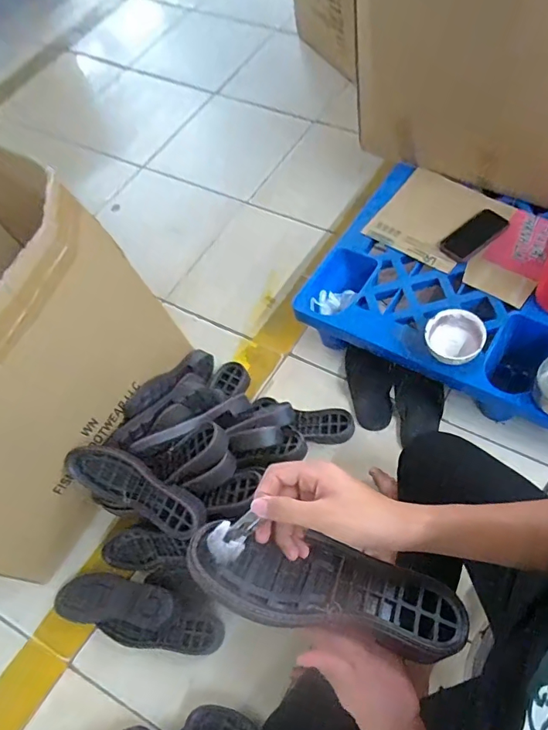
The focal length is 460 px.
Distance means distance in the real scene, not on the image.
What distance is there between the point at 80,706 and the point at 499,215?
1.386m

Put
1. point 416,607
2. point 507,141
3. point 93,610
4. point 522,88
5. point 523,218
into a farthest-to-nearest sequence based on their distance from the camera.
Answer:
1. point 507,141
2. point 522,88
3. point 523,218
4. point 93,610
5. point 416,607

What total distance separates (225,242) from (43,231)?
755mm

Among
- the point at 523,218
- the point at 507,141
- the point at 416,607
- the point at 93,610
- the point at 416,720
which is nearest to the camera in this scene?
the point at 416,720

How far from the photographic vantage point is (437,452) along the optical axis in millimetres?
730

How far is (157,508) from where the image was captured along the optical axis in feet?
2.686

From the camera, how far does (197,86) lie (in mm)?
2069

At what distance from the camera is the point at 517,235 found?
1.027 metres

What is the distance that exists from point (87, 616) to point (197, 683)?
0.847ft

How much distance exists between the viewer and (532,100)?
124.6cm

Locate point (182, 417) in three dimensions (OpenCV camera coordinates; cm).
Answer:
(-17.5, 12.7, 98.7)

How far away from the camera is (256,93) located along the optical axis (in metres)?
1.840

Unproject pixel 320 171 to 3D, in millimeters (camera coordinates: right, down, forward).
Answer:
(164, -536, 1492)

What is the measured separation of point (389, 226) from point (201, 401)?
2.026 ft

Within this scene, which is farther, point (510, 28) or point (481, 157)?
point (481, 157)

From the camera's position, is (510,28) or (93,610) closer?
(93,610)

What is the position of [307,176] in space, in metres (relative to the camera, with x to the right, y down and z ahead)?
(0.127, -0.524, 1.504)

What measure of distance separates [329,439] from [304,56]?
1.552 metres

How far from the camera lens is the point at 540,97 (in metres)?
1.225

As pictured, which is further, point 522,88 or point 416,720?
point 522,88

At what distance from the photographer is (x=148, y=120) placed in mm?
2237

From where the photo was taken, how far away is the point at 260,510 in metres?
0.374

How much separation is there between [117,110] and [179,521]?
6.274 feet
